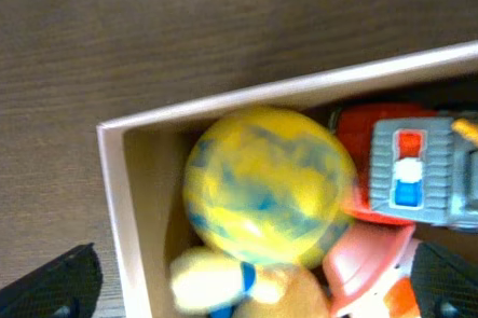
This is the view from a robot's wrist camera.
**Question:** whats the distance to the yellow ball from the gripper fingers
No need to be exact.
**Answer:** Around 5 centimetres.

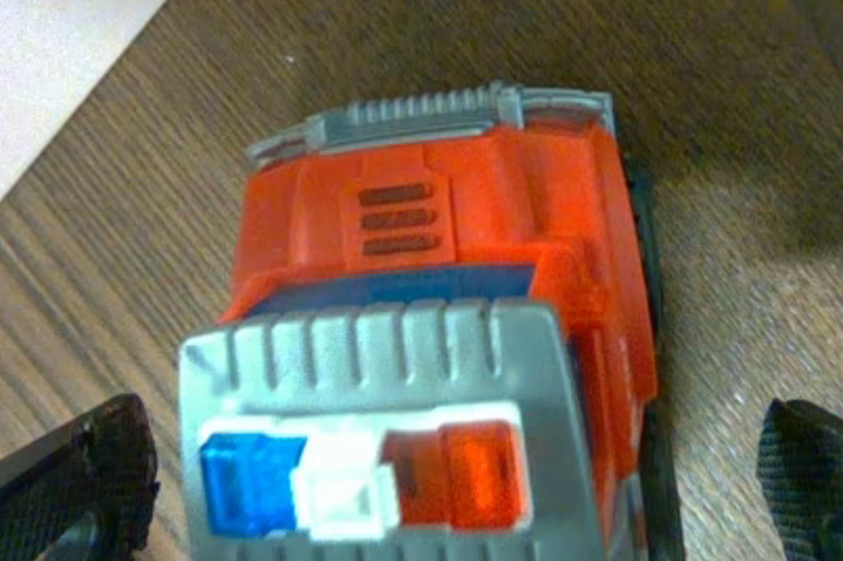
**Question:** whats the distance to the truck near (417, 377) from the gripper fingers
No need to be exact.
**Answer:** Around 4 centimetres.

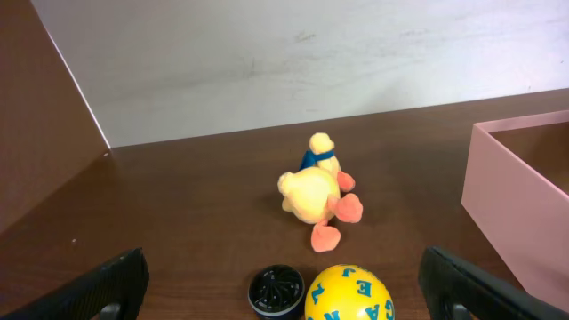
**Question:** whats the distance to the yellow ball from the gripper fingers
No need to be exact.
**Answer:** Around 14 centimetres.

